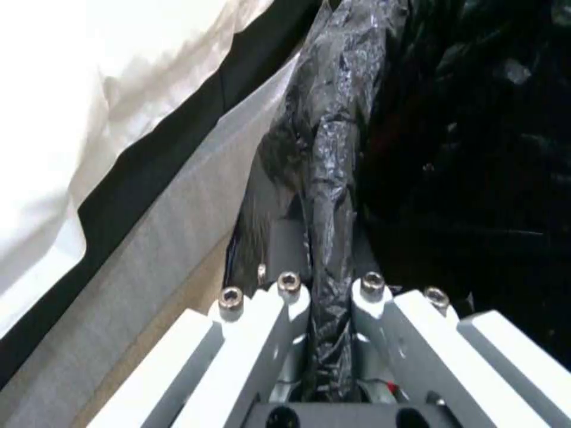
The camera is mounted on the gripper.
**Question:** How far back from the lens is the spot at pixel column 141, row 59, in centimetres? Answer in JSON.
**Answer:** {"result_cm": 25.6}

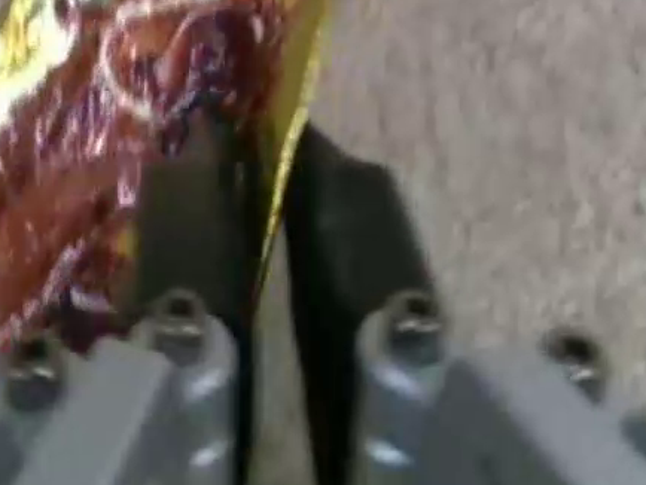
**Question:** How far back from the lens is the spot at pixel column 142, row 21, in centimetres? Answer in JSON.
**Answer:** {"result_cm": 12.6}

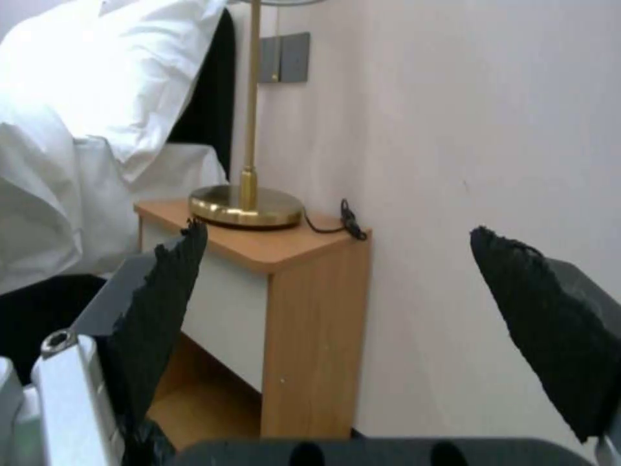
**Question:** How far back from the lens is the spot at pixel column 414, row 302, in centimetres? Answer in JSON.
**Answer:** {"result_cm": 66.5}

